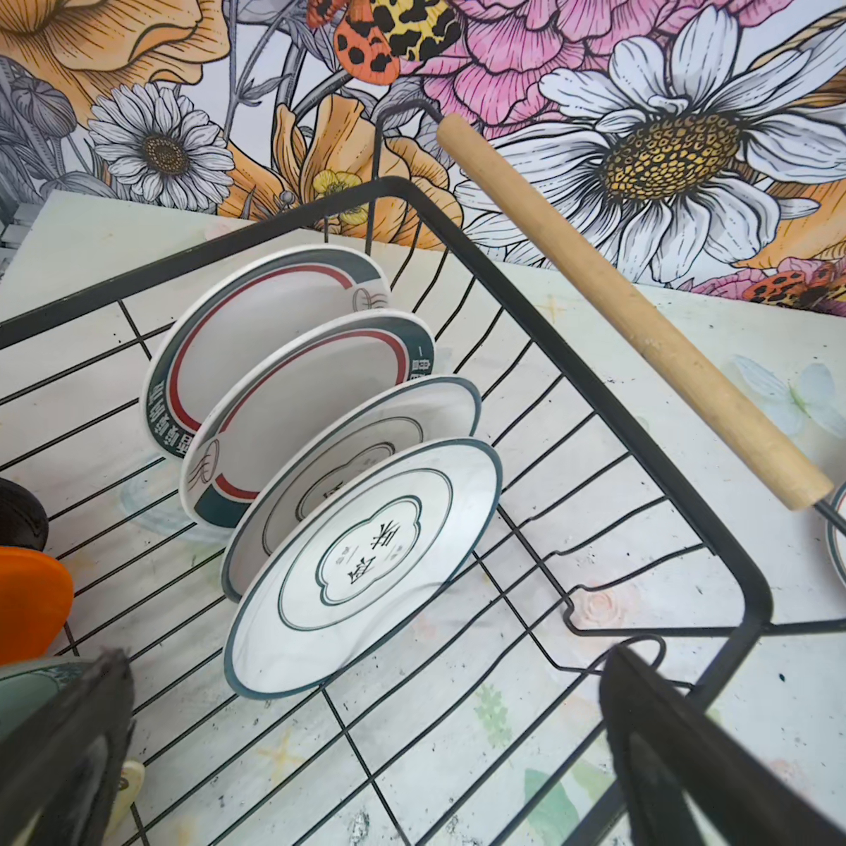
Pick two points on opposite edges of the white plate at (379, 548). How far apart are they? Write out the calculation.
Real size ≈ 17.1 cm
Edges: (231, 686), (488, 445)
Size in pixels = √((488 − 231)² + (686 − 445)²) = 352 px
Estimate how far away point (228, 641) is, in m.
0.210
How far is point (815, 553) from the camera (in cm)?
39.7
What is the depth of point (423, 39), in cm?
35.0
